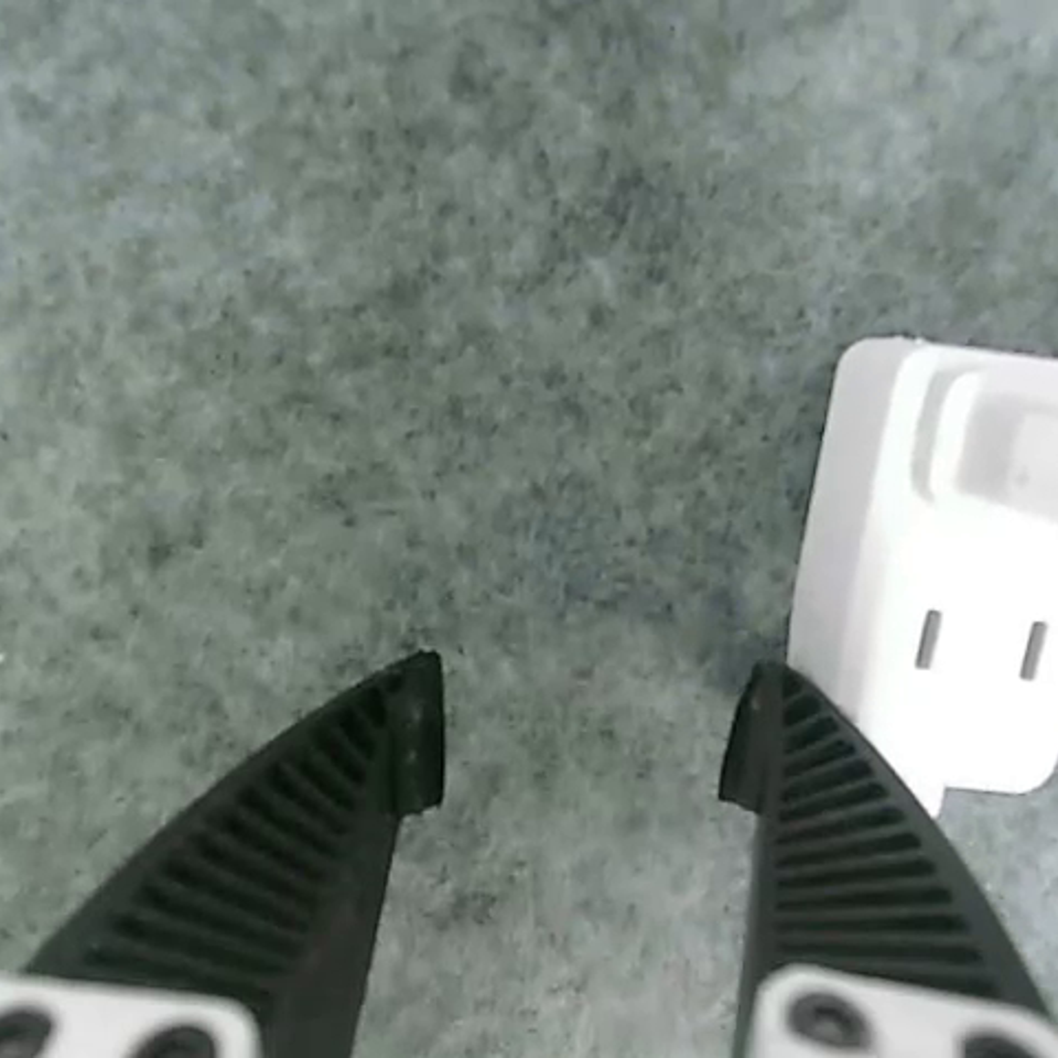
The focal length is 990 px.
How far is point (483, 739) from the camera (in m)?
0.131
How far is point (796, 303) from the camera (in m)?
0.124
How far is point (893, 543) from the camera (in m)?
0.108
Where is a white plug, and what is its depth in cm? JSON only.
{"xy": [988, 483], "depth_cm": 10.0}
